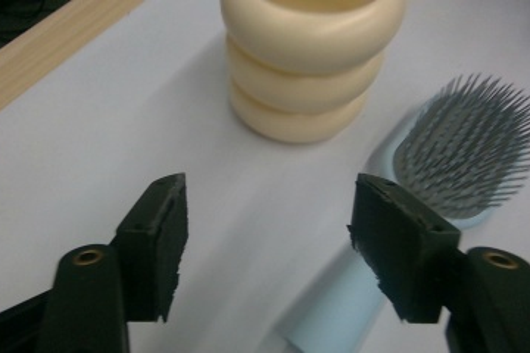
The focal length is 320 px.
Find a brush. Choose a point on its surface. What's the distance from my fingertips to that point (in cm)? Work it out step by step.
Where the fingertips would meet: at (270, 197), depth ≈ 11.4 cm
Brush: at (460, 155), depth ≈ 19.2 cm
Forward = object depth − fingertip depth = 19.2 − 11.4 = 7.8 cm
Right of the fingertips ≈ 12.2 cm
Down from the fingertips ≈ -2.0 cm
Total distance = √(forward² + right² + down²) = √(7.8² + 12.2² + (-2.0)²) = 14.6 cm
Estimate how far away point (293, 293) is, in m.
0.188
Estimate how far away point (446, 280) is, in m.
0.071
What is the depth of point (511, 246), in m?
0.201
